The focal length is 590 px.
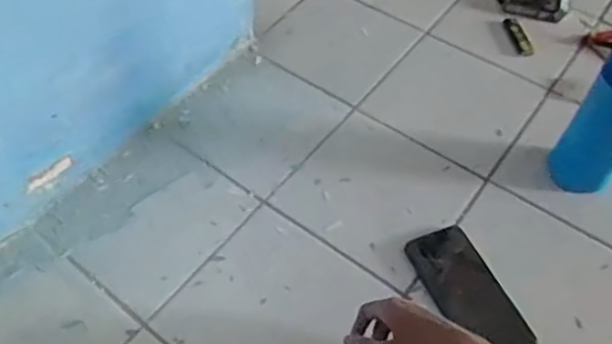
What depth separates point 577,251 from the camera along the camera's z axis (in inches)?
27.47

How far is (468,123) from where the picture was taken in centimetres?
85.3

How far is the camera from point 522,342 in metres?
0.625

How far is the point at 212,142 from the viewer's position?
2.593 feet

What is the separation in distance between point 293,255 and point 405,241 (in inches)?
5.16

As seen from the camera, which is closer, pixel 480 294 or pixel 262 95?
pixel 480 294

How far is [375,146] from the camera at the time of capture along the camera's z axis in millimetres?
784

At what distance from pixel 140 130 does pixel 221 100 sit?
0.409 ft

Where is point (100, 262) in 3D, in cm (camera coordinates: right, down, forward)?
(-23.8, 10.4, 67.8)

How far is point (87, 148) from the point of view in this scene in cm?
72.0

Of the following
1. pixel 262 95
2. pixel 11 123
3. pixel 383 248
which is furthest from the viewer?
pixel 262 95

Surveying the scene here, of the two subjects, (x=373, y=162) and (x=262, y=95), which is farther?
(x=262, y=95)

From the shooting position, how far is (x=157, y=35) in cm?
73.6

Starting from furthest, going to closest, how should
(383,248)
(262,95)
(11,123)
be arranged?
1. (262,95)
2. (383,248)
3. (11,123)

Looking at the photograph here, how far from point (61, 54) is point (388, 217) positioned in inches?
16.44

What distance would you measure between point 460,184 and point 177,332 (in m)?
0.378

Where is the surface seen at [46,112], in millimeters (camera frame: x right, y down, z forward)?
(-293, -67, 652)

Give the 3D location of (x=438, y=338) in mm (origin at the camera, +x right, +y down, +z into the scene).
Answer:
(106, 135, 491)

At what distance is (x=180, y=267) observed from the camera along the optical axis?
0.675 m

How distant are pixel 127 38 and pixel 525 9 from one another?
0.642 metres

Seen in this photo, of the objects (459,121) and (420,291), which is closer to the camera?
(420,291)

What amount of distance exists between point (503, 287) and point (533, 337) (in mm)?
59

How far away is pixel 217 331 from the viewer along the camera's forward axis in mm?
633
